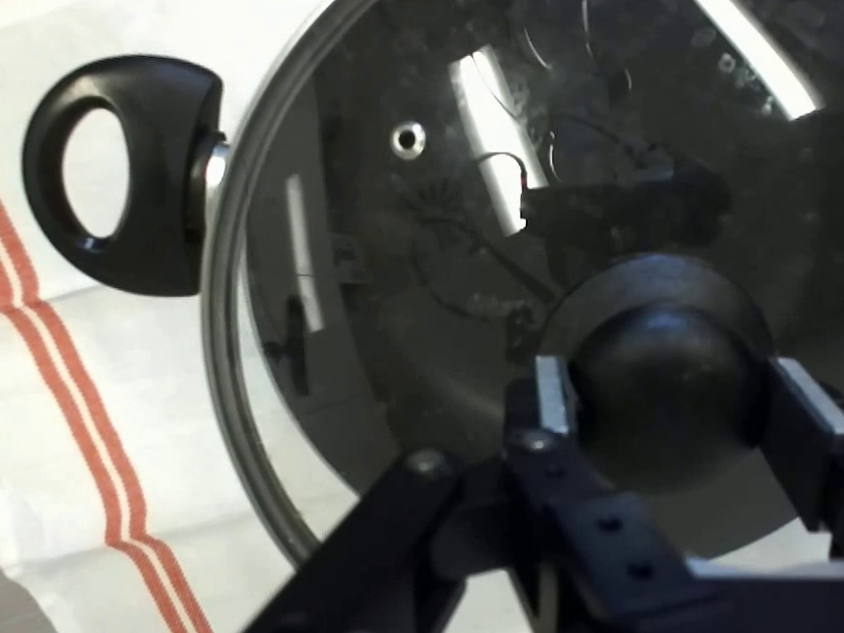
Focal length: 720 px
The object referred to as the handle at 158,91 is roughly 7.6 centimeters long.
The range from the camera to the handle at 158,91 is 23.3 centimeters.
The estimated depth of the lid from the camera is 19.2 centimeters.
